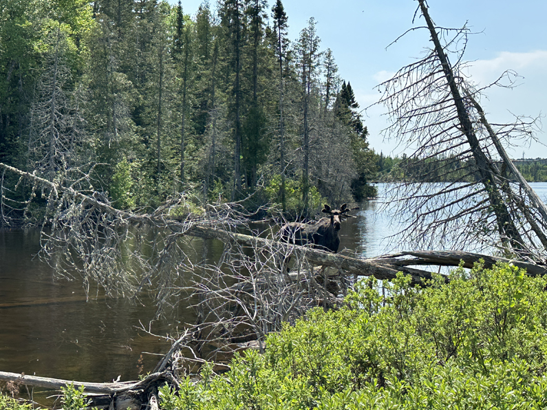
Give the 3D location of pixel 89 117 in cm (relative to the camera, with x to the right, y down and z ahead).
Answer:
(-1315, -621, 3525)

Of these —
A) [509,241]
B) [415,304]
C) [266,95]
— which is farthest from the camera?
[266,95]

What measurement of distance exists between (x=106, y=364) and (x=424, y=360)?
7.15 metres

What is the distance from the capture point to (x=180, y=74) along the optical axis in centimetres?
4703

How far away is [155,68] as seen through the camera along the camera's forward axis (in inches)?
1626

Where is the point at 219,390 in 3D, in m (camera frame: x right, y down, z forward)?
(-0.25, 0.87, 2.33)

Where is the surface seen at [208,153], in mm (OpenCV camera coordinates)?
(-5525, -4377, 42320)

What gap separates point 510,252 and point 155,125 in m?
37.9

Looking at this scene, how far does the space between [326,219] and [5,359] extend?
6.98m

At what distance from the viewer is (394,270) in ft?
25.2

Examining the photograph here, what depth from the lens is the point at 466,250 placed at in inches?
320

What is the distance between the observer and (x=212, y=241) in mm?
23593

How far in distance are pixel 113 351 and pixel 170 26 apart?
65.9 meters

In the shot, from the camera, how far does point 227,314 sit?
971 cm

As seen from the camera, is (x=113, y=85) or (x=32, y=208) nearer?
(x=32, y=208)

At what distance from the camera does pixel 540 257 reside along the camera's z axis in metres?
7.10

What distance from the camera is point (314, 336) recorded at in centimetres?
314

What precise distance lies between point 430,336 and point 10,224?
2887 cm

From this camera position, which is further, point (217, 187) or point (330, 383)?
point (217, 187)

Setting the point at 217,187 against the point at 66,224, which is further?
the point at 217,187

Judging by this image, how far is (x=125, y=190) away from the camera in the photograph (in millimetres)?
34420

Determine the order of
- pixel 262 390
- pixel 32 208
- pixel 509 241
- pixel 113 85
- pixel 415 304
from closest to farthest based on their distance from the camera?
pixel 262 390 → pixel 415 304 → pixel 509 241 → pixel 32 208 → pixel 113 85

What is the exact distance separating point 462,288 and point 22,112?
115ft
